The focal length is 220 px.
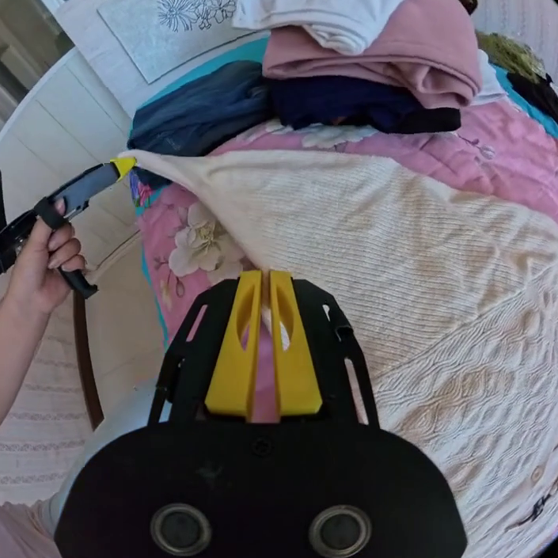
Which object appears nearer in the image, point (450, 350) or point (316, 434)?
point (316, 434)

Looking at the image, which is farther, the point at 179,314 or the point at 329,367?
the point at 179,314

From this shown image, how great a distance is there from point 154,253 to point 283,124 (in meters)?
0.308

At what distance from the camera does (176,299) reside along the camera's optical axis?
294 millimetres

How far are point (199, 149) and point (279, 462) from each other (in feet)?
1.541

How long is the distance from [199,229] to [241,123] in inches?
9.04

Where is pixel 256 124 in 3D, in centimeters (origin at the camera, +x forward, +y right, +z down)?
(36.7, -3.9, -29.5)

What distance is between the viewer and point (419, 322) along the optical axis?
0.199 meters

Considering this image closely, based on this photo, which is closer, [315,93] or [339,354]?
[339,354]

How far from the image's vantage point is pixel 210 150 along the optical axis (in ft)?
1.234

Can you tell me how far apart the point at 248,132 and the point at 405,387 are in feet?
1.475

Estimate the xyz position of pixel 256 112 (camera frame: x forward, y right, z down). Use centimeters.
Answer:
(34.8, -3.7, -31.0)

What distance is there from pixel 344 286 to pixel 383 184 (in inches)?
6.03

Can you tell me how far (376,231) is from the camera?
0.245m

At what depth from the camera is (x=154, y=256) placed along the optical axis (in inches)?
13.31

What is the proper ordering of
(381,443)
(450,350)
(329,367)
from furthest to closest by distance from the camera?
(450,350)
(329,367)
(381,443)

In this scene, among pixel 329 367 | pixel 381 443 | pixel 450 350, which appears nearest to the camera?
pixel 381 443

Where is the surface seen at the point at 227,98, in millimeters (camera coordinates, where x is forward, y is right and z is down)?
(342, -95, -350)

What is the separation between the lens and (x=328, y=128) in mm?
321

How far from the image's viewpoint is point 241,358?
0.073 metres

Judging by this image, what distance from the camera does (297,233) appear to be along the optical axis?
10.51 inches

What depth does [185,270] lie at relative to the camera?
30.2 centimetres

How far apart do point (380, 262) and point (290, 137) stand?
253 mm
